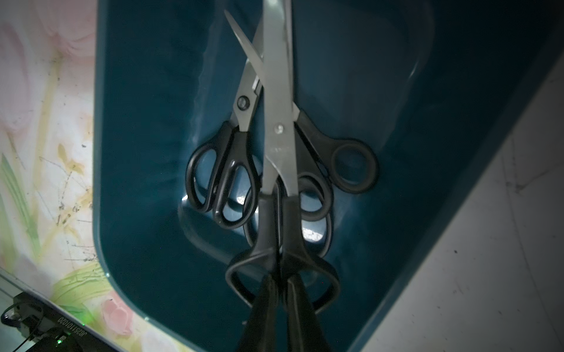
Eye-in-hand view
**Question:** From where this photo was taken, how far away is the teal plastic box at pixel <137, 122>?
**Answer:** approx. 12.3 cm

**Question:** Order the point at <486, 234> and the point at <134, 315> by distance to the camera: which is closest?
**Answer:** the point at <486, 234>

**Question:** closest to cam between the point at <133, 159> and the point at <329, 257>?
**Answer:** the point at <133, 159>

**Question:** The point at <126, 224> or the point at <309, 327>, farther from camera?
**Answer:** the point at <126, 224>

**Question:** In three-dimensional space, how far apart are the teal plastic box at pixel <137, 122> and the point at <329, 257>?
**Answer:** approx. 16.5 cm

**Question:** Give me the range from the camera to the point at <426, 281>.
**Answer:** approx. 15.0 cm

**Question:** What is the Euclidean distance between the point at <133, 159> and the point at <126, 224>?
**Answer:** approx. 4.6 cm

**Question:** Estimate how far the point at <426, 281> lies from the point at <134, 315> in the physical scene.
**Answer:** approx. 31.5 cm

